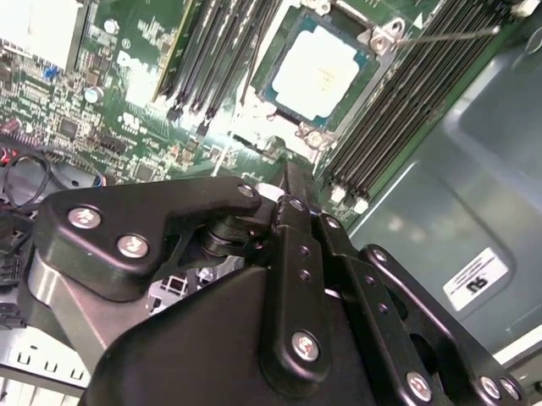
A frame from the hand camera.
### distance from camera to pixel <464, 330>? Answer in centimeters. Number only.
9.8

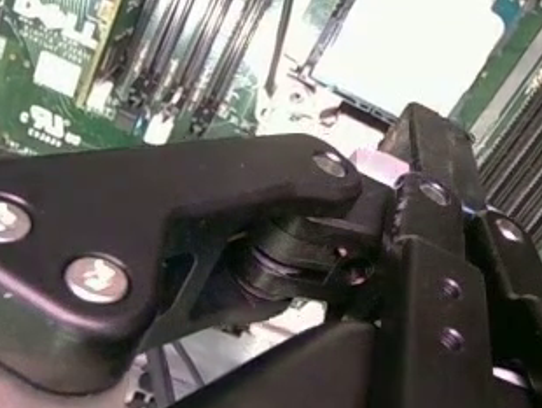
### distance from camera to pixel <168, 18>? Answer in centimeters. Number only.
21.9

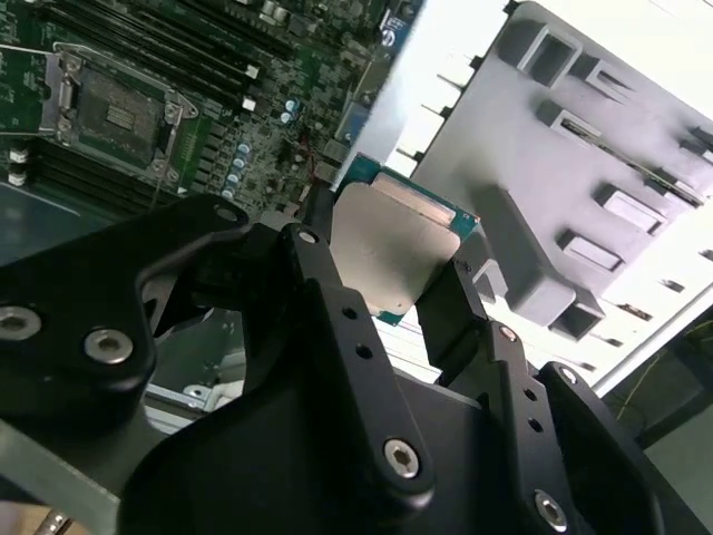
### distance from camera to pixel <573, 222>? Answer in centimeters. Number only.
37.5

